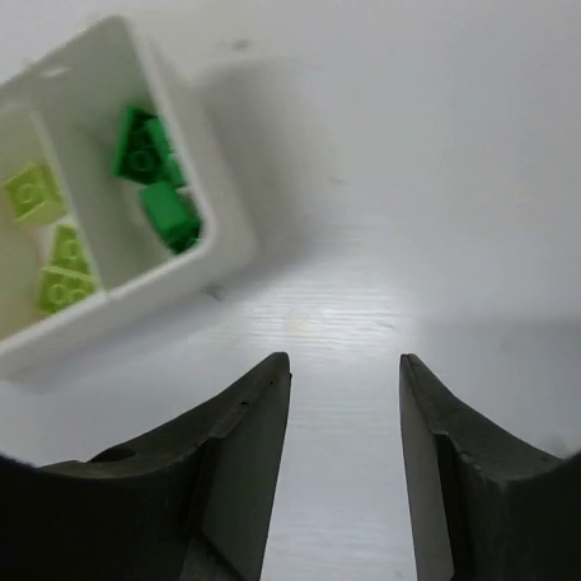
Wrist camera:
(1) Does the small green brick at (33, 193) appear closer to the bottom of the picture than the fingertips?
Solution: no
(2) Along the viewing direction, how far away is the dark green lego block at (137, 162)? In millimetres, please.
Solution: around 327 mm
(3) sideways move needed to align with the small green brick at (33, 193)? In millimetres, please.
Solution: left by 230 mm
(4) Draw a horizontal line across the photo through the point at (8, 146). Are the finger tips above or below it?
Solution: below
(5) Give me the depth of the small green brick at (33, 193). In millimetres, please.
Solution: around 352 mm
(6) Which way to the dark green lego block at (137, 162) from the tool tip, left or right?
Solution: left
